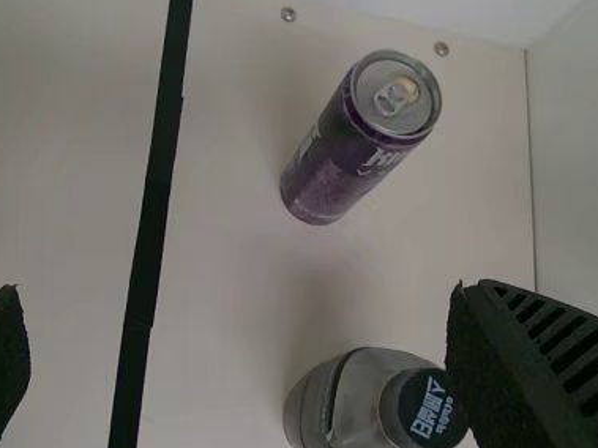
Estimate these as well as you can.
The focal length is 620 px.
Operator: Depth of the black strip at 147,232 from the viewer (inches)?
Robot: about 17.2 in
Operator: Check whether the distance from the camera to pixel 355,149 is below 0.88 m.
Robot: yes
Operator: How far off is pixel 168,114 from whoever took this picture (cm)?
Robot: about 47.0 cm
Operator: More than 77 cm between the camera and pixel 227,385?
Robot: no
